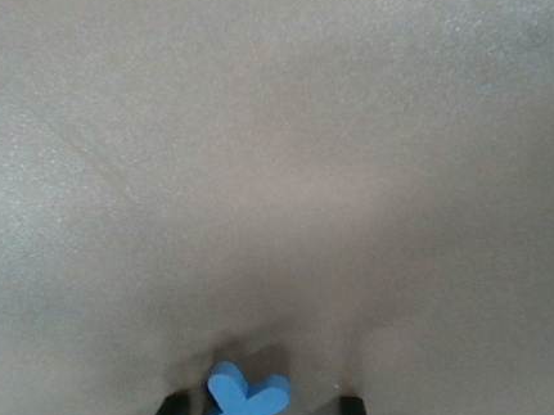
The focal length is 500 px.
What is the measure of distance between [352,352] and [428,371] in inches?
0.94

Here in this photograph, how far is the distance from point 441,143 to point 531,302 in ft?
0.178

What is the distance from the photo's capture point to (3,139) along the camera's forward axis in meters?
0.140

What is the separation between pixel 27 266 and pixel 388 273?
104 millimetres

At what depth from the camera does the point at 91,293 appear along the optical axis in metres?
0.146

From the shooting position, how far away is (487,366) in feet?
0.472

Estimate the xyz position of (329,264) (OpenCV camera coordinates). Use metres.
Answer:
(0.015, 0.016, 0.141)

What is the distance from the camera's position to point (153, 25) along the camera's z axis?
134 mm

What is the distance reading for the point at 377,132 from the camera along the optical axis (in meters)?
0.136

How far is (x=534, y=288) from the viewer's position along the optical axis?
0.140 metres

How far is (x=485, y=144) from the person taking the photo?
0.442 feet

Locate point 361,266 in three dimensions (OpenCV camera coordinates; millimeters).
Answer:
(24, 17, 141)

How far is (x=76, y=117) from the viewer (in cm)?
13.9

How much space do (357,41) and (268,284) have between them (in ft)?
0.230

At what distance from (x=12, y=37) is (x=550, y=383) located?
181 mm

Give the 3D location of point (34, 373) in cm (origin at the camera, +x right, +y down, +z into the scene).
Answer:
(-7.4, 5.1, 15.0)

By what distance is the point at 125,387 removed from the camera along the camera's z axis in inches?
5.89

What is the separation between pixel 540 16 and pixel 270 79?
71 mm
